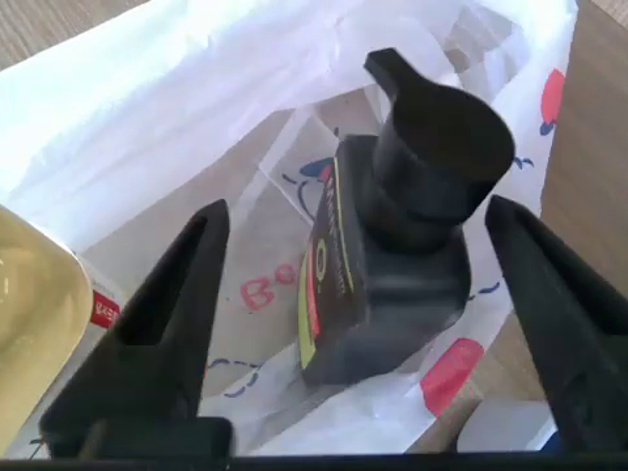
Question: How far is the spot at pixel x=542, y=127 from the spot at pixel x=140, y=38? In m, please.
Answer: around 0.167 meters

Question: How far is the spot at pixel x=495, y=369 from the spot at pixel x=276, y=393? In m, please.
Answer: around 0.105 meters

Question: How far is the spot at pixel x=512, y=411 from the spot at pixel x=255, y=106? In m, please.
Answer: around 0.175 meters

